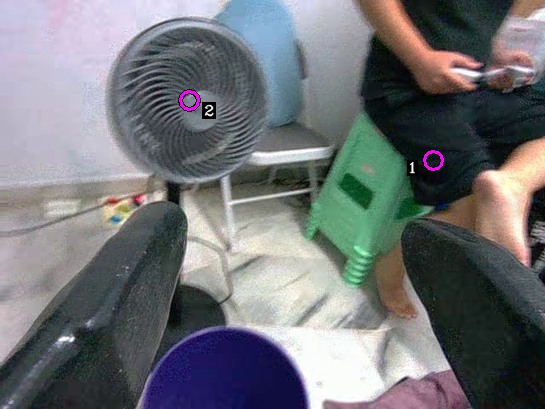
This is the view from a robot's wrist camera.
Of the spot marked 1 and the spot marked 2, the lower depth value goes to the spot marked 2.
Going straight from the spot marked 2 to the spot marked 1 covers 0.644 m.
